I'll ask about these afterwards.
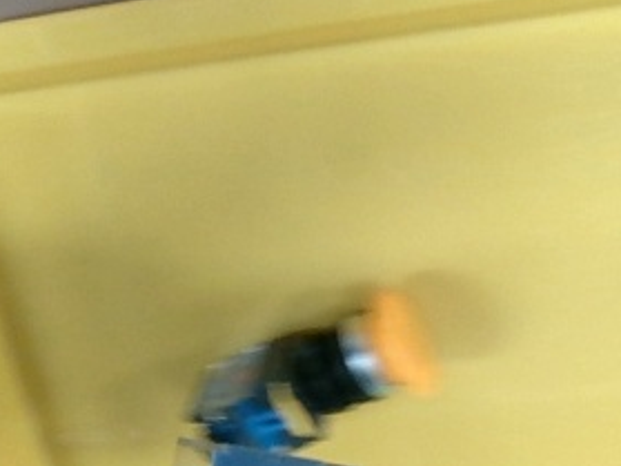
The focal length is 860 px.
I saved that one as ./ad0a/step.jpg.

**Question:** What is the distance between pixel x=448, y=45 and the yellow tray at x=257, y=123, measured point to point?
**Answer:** roughly 66 mm

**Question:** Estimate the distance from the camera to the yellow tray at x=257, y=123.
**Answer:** roughly 289 mm

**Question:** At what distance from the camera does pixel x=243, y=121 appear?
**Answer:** roughly 289 mm

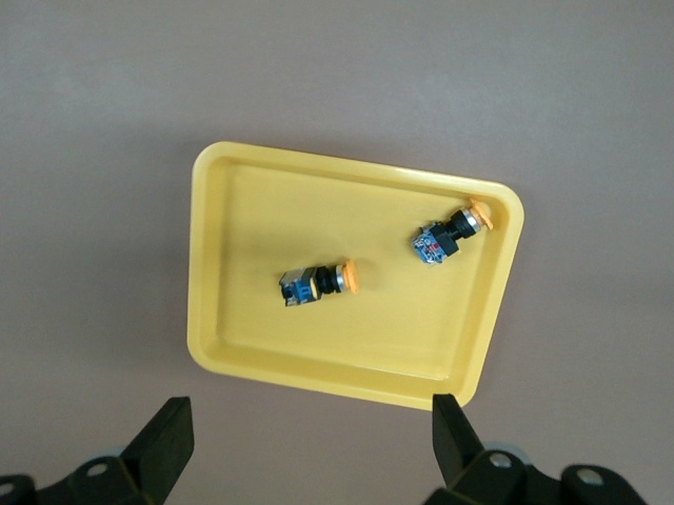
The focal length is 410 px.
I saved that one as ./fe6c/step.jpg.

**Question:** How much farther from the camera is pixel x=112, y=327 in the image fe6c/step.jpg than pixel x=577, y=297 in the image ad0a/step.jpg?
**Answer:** 210 mm

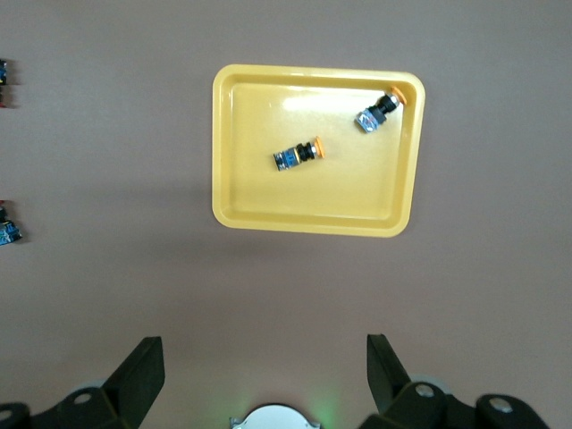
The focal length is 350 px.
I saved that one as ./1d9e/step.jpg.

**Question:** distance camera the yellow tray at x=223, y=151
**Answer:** roughly 578 mm

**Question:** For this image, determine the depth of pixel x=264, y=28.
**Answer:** roughly 546 mm

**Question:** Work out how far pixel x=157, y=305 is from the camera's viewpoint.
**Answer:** roughly 667 mm

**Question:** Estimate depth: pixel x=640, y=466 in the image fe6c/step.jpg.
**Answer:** roughly 485 mm

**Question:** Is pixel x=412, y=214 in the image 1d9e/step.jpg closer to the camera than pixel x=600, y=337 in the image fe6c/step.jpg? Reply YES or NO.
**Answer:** NO

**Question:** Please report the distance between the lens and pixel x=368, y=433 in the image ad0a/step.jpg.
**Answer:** roughly 327 mm

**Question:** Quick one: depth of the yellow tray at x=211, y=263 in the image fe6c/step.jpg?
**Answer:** roughly 454 mm

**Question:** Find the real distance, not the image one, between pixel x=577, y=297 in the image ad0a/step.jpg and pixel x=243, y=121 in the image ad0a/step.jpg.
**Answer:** roughly 128 mm

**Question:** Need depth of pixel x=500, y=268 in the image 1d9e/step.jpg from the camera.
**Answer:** roughly 614 mm

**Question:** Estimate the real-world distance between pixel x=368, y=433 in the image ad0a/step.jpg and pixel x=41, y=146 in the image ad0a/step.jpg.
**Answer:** roughly 159 mm

